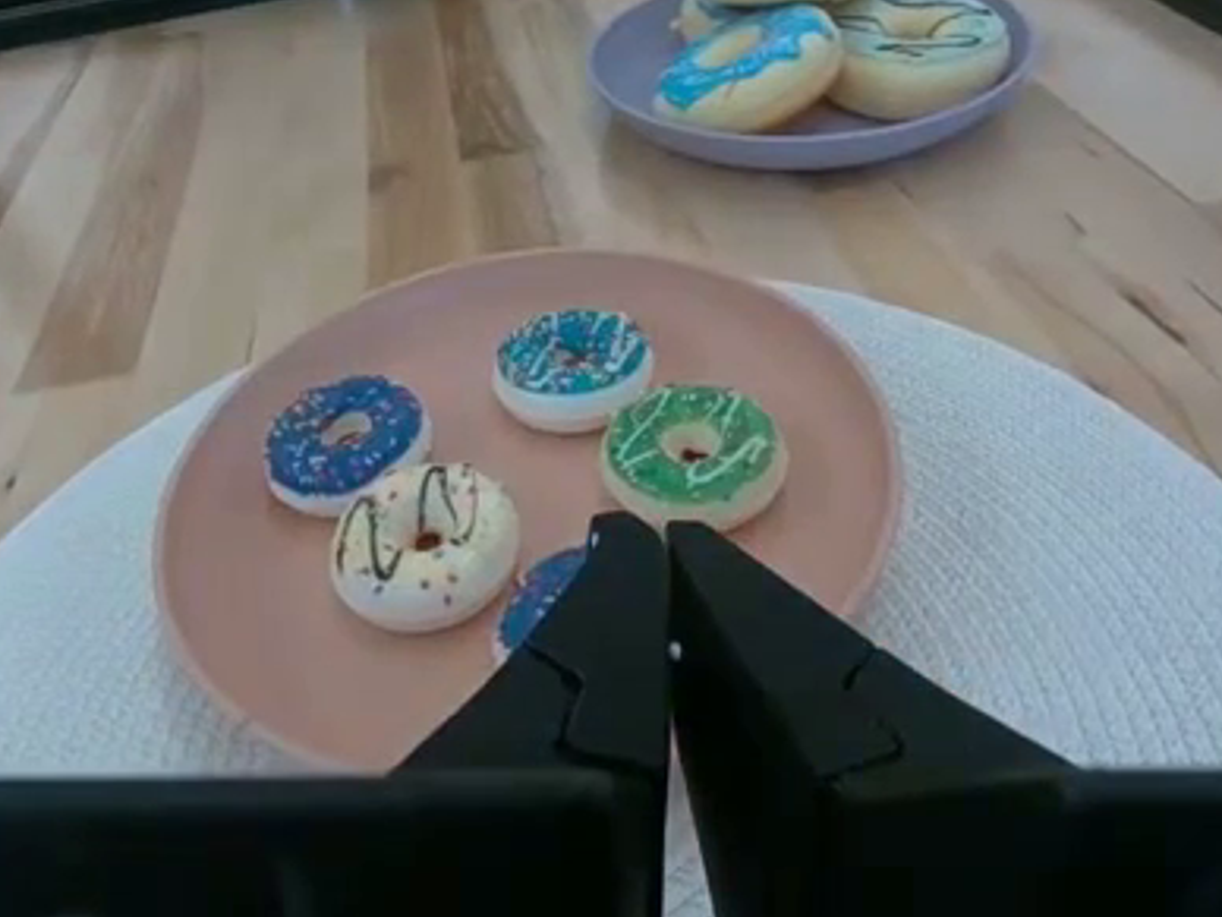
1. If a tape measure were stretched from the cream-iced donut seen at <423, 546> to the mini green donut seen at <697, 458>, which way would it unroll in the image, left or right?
right
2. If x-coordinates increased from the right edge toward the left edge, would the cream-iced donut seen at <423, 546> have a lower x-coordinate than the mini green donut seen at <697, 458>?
no
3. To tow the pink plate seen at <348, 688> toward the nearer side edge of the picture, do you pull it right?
no
